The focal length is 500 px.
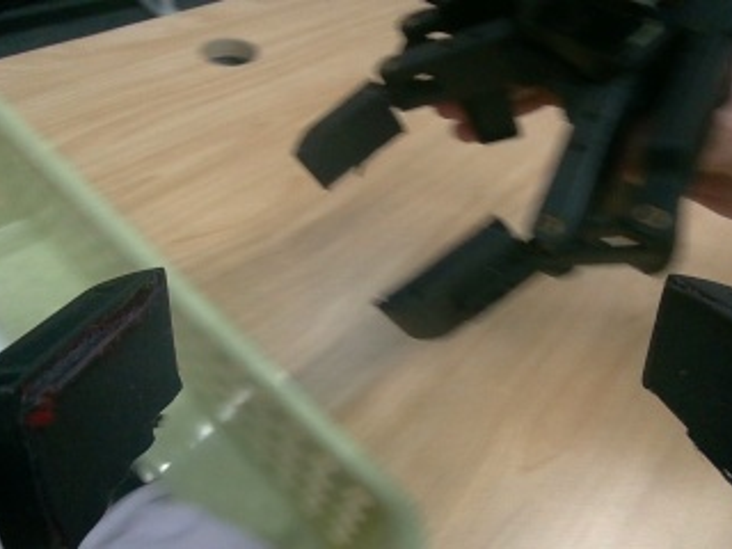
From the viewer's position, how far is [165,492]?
0.201 m

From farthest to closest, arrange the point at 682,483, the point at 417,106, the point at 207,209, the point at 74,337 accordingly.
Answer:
the point at 207,209 → the point at 682,483 → the point at 417,106 → the point at 74,337

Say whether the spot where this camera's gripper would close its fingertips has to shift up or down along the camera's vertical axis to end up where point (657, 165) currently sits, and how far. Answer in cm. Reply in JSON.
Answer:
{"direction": "up", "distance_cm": 2.8}

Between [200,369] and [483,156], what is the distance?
282 millimetres

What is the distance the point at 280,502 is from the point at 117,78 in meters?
0.351

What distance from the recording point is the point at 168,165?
0.336 m

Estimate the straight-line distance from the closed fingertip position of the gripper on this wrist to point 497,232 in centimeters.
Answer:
3.1

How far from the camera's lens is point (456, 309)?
0.136 metres

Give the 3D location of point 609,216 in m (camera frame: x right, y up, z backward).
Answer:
(0.061, 0.015, -0.124)

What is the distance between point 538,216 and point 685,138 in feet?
0.122

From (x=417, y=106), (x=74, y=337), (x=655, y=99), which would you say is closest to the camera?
(x=74, y=337)

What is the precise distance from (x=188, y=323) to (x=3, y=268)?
0.156 m

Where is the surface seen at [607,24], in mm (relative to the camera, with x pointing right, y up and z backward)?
(70, 73, -144)

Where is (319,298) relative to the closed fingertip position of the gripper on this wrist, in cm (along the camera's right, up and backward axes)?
(-3.6, -1.2, -17.2)

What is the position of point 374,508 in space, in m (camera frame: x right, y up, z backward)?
(0.002, -0.072, -0.152)

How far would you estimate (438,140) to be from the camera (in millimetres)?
397

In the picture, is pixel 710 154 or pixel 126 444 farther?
pixel 710 154

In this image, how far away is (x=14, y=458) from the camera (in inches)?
2.12

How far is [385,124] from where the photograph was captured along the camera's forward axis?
0.190 meters

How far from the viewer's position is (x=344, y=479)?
0.510ft

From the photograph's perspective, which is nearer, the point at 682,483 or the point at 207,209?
the point at 682,483

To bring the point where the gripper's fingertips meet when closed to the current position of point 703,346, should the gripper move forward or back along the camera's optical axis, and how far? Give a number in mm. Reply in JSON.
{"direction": "back", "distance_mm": 34}

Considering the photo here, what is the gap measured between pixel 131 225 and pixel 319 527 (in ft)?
0.675

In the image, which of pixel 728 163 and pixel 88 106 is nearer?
pixel 728 163

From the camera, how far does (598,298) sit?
314mm

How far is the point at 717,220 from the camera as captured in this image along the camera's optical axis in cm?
37.9

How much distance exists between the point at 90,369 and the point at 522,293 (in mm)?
278
